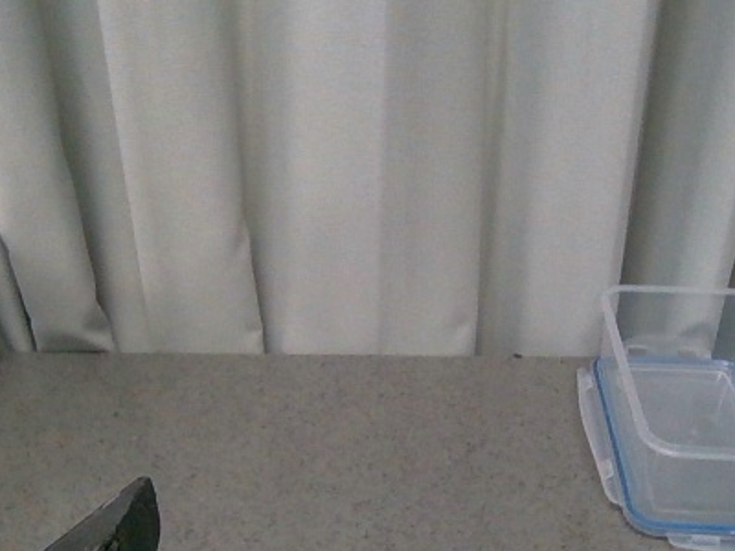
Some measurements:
which nearer the surface at column 723, row 537 or the surface at column 463, row 469 = surface at column 723, row 537
the surface at column 598, row 133 range from camera (m) = 0.55
the surface at column 728, row 105 z distance from camera (m) = 0.54
the surface at column 223, row 24 depth (m) = 0.53
depth at the surface at column 592, row 349 (m) = 0.63
